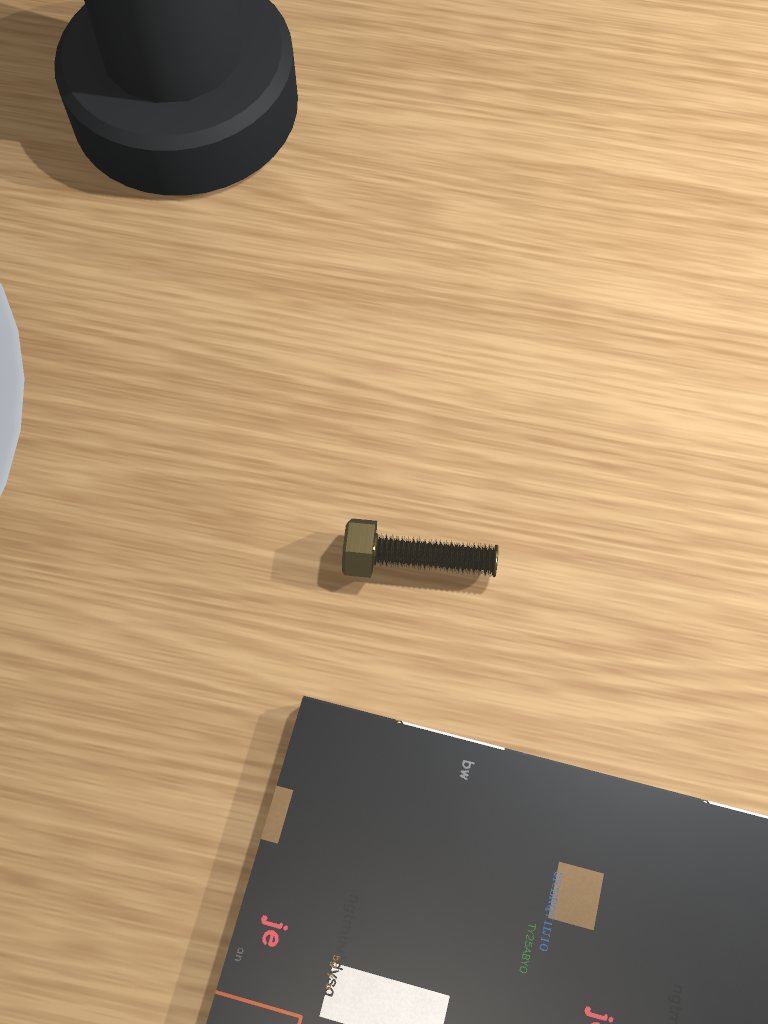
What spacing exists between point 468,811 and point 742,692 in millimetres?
104

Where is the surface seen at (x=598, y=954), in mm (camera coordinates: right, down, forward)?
(65, 135, 348)

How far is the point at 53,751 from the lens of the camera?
1.258 feet

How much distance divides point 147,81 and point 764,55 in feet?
0.876

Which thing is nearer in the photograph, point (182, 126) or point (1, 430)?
point (1, 430)

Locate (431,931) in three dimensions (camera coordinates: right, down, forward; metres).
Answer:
(0.015, 0.129, 0.351)

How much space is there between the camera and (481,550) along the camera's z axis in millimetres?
395

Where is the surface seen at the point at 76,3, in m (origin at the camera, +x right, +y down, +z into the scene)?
(-0.139, -0.229, 0.514)

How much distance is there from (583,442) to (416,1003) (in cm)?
20.4

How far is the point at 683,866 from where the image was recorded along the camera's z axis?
358 mm

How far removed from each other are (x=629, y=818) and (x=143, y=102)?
321mm

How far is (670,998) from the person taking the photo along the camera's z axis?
343 mm

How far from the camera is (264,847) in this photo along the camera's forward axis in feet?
1.183

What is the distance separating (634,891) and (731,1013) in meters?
0.043

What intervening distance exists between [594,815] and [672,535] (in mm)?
107

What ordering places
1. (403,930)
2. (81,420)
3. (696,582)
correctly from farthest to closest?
1. (81,420)
2. (696,582)
3. (403,930)

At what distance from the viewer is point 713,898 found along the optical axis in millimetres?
354

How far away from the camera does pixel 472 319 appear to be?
0.448 m

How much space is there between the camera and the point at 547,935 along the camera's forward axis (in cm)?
35.0

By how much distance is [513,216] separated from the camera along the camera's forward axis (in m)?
0.467

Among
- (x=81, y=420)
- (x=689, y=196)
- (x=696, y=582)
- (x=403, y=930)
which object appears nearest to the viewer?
(x=403, y=930)

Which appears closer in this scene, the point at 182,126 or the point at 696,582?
the point at 696,582
